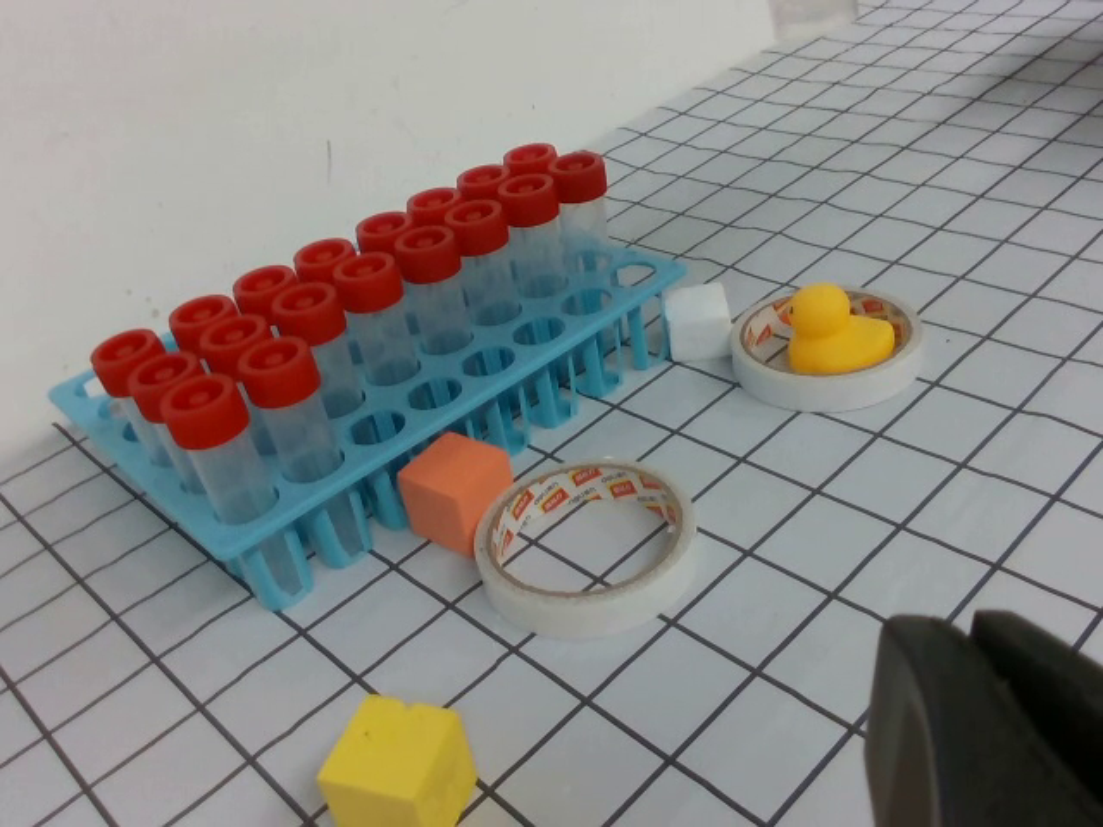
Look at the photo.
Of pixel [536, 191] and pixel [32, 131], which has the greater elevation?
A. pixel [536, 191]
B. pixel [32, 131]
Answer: B.
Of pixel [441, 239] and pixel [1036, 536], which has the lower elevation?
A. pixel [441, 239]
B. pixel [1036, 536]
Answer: B.
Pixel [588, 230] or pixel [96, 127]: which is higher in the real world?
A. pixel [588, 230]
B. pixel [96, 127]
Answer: B.
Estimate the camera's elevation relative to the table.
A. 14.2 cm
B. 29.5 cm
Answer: B.
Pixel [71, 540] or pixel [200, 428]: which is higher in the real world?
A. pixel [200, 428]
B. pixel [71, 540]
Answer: A.
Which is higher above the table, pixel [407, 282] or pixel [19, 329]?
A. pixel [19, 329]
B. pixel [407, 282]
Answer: B.
